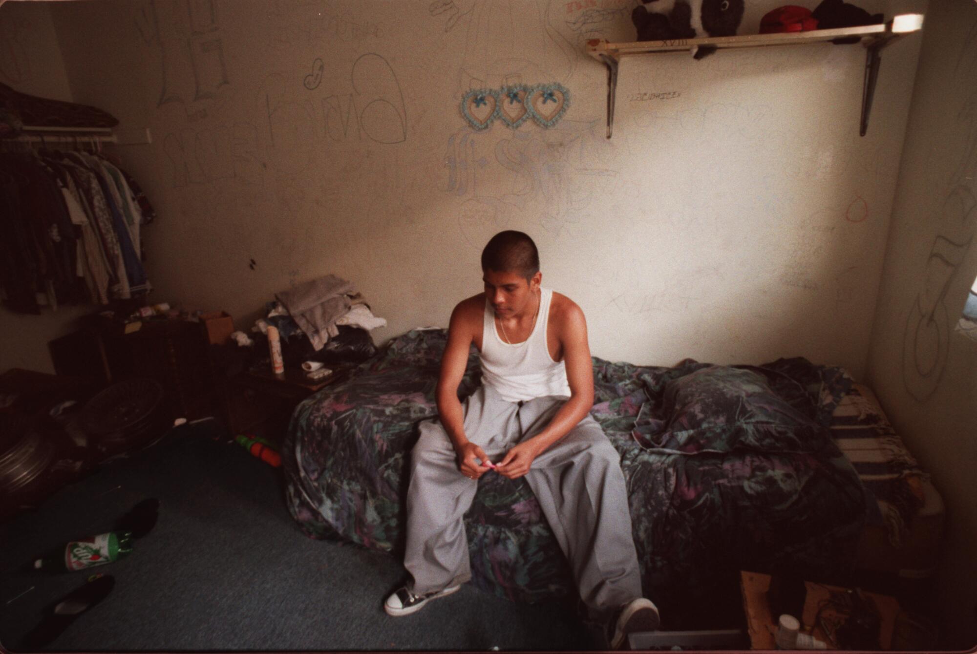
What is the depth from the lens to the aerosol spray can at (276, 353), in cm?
246.5
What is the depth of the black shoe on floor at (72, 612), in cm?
161.1
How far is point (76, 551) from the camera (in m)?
1.822
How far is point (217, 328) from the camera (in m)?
2.953
